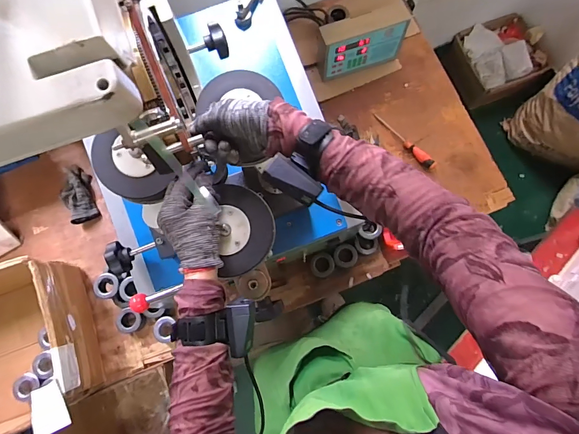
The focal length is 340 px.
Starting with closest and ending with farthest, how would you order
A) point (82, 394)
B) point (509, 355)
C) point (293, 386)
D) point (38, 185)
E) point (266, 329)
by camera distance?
1. point (509, 355)
2. point (293, 386)
3. point (82, 394)
4. point (38, 185)
5. point (266, 329)

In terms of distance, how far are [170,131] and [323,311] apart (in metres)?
1.290

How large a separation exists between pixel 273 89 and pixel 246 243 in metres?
0.232

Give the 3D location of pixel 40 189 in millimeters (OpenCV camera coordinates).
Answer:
(-691, -77, 957)

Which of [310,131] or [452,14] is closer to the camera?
[310,131]

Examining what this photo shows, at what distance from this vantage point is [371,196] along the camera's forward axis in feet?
1.248

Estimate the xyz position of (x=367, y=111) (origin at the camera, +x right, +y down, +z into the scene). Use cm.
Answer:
(22.0, -29.7, 97.1)

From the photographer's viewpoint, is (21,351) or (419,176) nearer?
(419,176)

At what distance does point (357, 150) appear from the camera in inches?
15.28

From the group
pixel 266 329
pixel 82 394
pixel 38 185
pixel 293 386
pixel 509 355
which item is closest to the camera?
pixel 509 355

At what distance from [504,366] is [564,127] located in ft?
4.766

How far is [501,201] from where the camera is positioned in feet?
2.983

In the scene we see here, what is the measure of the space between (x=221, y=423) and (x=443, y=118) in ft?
2.996

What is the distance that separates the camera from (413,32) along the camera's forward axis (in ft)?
3.357

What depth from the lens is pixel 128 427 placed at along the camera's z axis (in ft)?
3.556

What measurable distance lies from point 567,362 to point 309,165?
291 mm

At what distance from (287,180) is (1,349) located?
0.924 metres

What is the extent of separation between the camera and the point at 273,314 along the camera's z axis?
63.2cm

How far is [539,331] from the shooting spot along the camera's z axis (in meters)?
0.247

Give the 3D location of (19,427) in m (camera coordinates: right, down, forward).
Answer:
(-0.539, 0.420, 0.688)

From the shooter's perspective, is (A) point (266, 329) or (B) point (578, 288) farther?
(A) point (266, 329)

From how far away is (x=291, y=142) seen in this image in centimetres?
41.3

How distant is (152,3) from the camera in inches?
20.99
